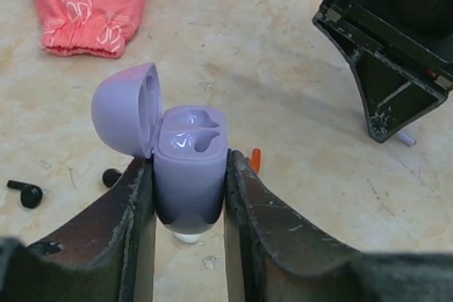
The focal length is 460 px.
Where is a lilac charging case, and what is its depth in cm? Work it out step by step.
Location: (185, 138)
Opposite edges: (121, 71), (221, 207)
Size in the image = √((221 - 121)² + (207 - 71)²) = 169 px
True size ≈ 4.7 cm
Distance = focal length × true size / size in the image = 460 × 4.7 / 169 = 12.8 cm
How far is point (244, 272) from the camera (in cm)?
8.7
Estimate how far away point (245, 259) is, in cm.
8.6
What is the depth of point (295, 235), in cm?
8.4
